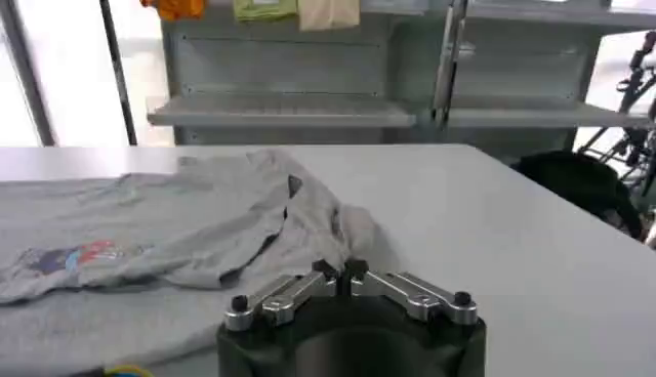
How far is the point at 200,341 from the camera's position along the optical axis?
226 millimetres

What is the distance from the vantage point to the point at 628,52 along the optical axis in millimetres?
1632

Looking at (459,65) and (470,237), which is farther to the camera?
(459,65)

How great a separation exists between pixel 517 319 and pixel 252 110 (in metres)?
1.07

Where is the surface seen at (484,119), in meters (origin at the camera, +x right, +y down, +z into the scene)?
(0.569, -0.282, 1.263)

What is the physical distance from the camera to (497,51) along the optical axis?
5.009 ft

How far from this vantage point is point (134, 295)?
0.26m

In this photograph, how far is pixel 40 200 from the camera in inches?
15.94

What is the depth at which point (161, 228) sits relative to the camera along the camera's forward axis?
35.4 centimetres

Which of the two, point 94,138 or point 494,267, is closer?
point 494,267

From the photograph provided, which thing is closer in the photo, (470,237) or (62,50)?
(470,237)

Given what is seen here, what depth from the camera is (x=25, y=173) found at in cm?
47.4

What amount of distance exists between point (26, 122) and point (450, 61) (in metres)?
1.95

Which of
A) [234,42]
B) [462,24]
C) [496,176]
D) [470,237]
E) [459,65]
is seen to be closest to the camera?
[470,237]

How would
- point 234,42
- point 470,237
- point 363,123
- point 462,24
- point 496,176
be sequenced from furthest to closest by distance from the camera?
point 234,42, point 363,123, point 462,24, point 496,176, point 470,237

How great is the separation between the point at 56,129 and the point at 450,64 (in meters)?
1.83

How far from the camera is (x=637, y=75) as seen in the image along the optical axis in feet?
5.32

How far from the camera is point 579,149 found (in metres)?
1.82

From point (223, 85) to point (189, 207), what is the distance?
1.17 m

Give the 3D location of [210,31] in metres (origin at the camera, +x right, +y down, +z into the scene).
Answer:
(-0.483, -0.650, 1.340)

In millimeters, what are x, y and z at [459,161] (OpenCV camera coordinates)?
(227, -60, 603)

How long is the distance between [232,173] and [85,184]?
0.19 meters

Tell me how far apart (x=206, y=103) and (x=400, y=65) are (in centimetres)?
78.7
